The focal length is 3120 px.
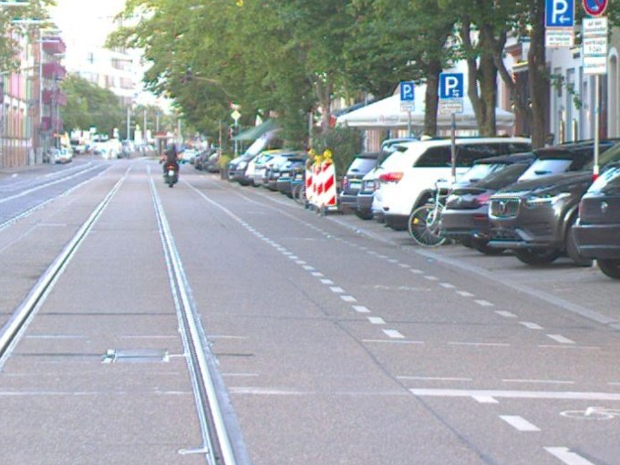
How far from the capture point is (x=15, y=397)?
1892cm

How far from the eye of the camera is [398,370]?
69.8 feet

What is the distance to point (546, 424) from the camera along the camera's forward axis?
17099mm

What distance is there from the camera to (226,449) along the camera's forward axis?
51.8ft

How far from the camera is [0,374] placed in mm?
20439

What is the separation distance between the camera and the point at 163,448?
15.7 m

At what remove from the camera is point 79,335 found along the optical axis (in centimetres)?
2461

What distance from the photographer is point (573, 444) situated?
52.1ft

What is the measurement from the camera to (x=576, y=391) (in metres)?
19.7
